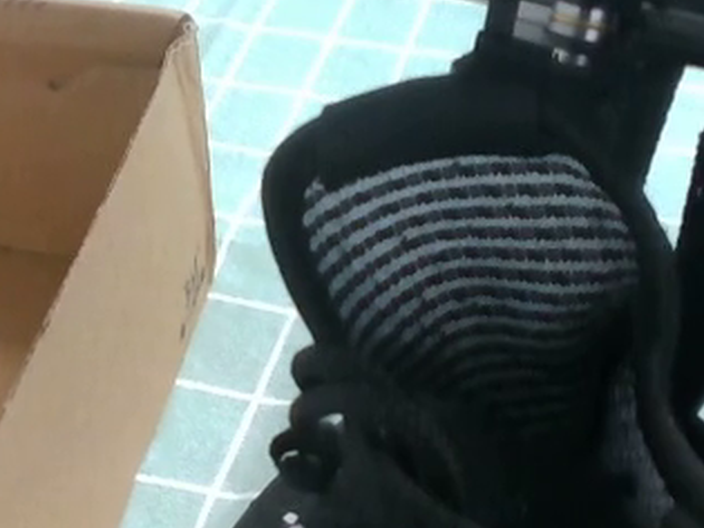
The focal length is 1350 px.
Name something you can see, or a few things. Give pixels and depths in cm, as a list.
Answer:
- box (86, 312): 39.1 cm

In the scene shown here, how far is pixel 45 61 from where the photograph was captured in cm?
49.2

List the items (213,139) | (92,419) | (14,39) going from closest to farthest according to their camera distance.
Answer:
(92,419), (14,39), (213,139)

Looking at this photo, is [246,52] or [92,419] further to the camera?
[246,52]

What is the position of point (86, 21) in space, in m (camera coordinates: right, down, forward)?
(-0.094, -0.086, 0.476)

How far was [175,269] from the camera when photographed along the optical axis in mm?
487

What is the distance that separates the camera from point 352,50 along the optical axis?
2.191ft

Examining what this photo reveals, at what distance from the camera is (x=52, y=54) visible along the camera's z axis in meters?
0.489

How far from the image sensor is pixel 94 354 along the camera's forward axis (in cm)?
40.7

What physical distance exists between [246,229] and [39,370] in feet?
0.736

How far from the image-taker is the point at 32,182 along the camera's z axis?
21.11 inches

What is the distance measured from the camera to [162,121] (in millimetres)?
449

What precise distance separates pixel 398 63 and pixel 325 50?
0.038m

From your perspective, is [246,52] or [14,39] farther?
[246,52]

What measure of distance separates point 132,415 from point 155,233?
0.209 feet

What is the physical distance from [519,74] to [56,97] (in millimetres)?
347

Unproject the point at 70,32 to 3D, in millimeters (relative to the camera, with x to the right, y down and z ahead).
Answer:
(-101, -83, 481)

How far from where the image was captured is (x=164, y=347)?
1.601ft
